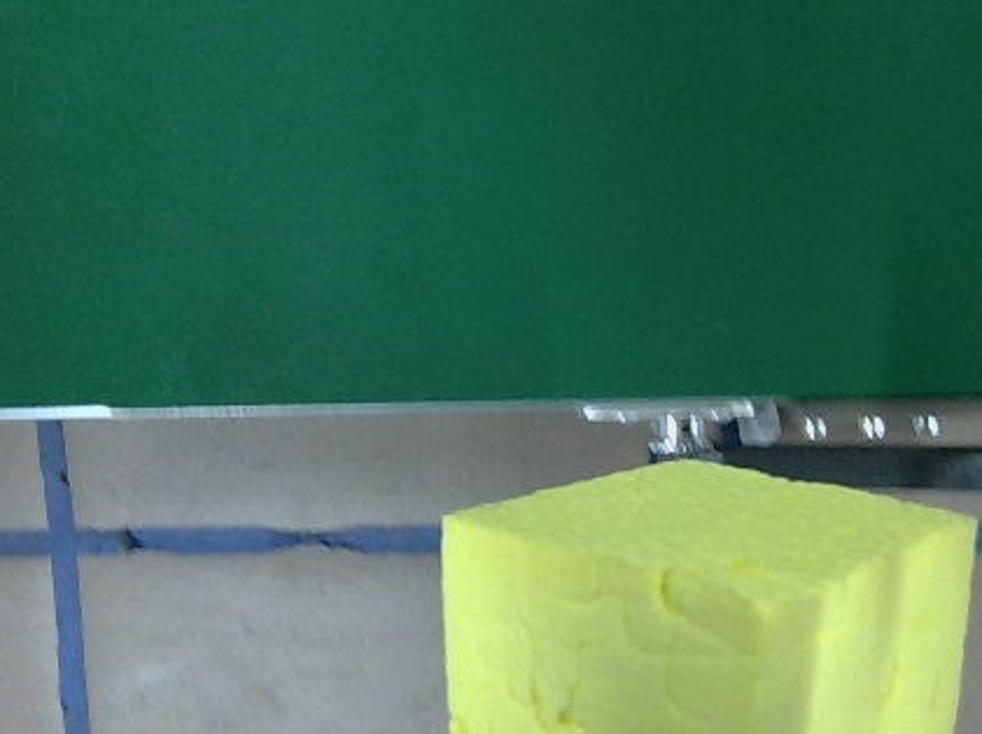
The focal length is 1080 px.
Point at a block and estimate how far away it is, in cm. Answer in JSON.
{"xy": [714, 632], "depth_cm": 14.4}
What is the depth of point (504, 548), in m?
0.165
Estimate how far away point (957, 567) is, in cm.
18.1
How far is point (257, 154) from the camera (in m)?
0.285
